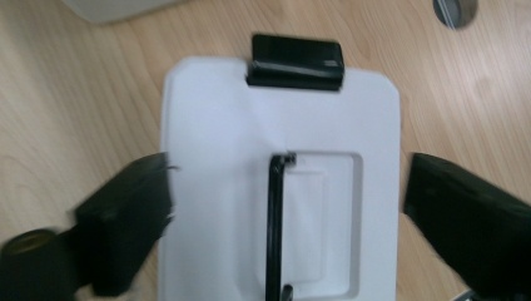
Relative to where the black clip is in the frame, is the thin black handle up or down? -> Down
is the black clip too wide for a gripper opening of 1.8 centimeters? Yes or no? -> Yes
